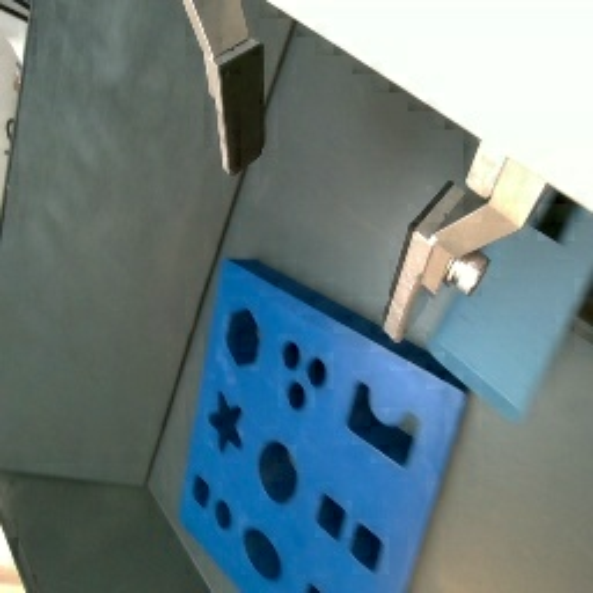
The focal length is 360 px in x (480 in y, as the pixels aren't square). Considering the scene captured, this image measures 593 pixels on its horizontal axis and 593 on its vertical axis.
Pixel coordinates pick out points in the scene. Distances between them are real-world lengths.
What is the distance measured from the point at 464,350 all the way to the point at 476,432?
12.3 centimetres

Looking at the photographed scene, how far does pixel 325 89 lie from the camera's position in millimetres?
345

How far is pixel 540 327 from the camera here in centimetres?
18.7

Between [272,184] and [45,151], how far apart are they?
221mm

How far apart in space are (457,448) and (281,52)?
0.319 metres

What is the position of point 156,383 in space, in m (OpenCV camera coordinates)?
(-0.169, 0.080, 0.459)

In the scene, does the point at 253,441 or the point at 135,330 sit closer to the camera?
the point at 253,441

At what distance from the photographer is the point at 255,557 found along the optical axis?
1.161ft

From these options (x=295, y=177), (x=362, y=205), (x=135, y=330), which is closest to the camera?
(x=362, y=205)

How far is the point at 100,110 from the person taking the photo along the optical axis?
0.344m

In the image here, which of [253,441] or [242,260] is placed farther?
[242,260]

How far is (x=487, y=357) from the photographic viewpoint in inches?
7.39

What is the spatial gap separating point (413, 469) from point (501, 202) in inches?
8.19

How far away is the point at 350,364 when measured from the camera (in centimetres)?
28.6

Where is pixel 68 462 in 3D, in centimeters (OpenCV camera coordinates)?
(-29.0, 16.0, 47.1)

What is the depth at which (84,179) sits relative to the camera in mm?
362

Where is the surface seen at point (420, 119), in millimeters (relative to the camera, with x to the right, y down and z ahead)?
(109, -112, 300)

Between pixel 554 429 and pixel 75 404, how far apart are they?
0.493 metres

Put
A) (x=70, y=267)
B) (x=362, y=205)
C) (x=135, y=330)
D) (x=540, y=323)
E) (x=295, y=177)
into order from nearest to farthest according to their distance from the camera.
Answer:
(x=540, y=323), (x=362, y=205), (x=295, y=177), (x=70, y=267), (x=135, y=330)

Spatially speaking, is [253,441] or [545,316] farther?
[253,441]

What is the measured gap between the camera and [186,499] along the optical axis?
0.395 m

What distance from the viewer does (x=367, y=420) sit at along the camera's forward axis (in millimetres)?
311

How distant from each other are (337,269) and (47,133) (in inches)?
11.52
